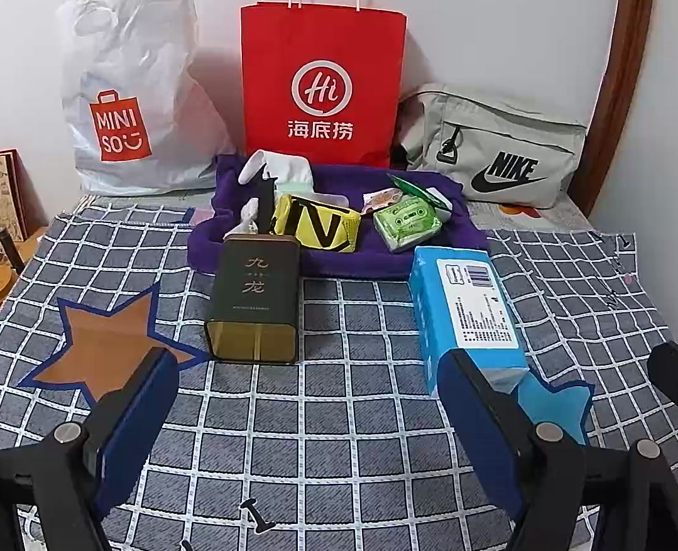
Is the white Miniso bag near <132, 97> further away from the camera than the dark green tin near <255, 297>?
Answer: Yes
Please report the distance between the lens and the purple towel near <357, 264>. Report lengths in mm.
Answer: 431mm
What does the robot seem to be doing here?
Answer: It seems to be getting ready to pick up or sort the items laid out in front of it.
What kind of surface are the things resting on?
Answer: A grey and white checked cloth
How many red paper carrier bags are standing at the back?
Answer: There is one red paper carrier bag.
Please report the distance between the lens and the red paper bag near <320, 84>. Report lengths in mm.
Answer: 496mm
